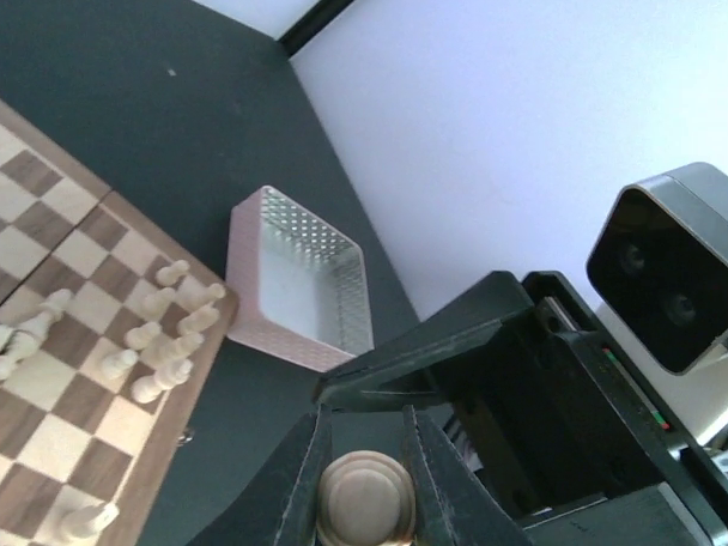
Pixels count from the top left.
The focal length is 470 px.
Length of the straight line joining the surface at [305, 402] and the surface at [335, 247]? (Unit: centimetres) 21.5
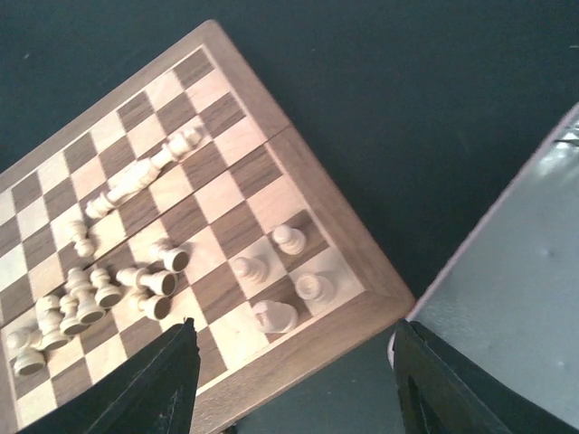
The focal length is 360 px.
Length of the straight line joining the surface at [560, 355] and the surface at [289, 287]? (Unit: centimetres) 14.9
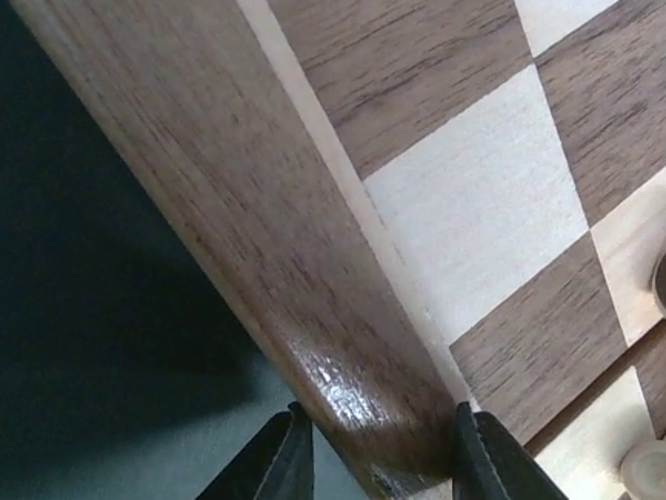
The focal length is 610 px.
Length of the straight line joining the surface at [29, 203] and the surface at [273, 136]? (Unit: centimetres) 3.8
